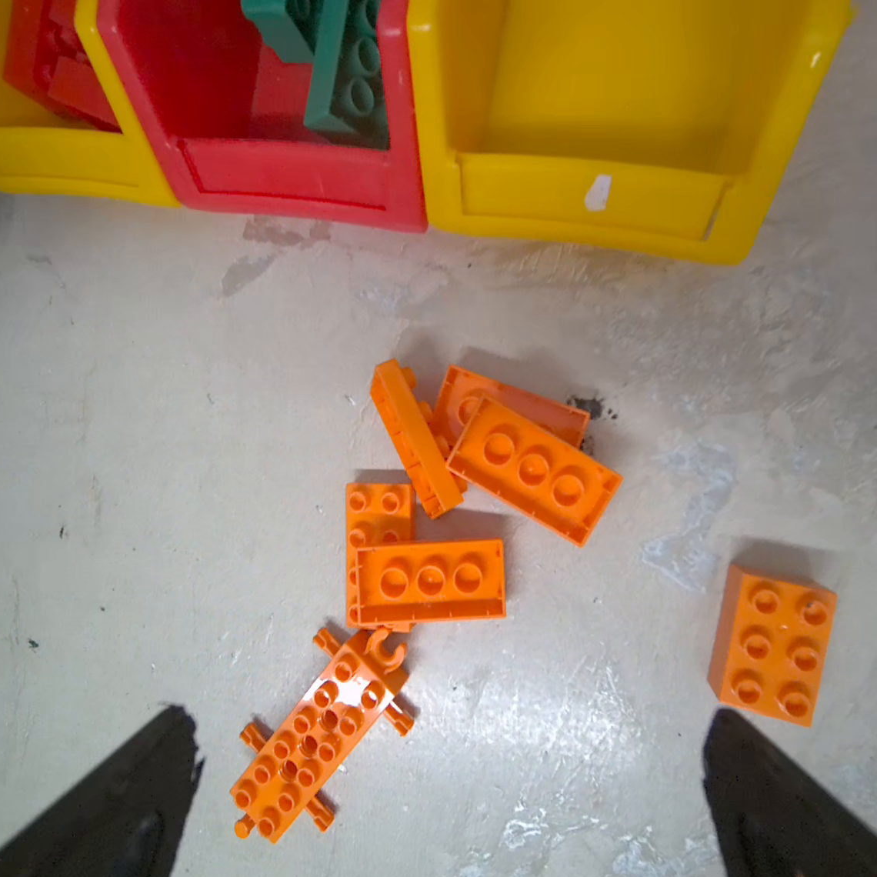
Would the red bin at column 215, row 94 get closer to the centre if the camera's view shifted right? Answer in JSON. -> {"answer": "no"}
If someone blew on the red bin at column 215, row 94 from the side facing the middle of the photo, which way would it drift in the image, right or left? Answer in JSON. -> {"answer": "left"}
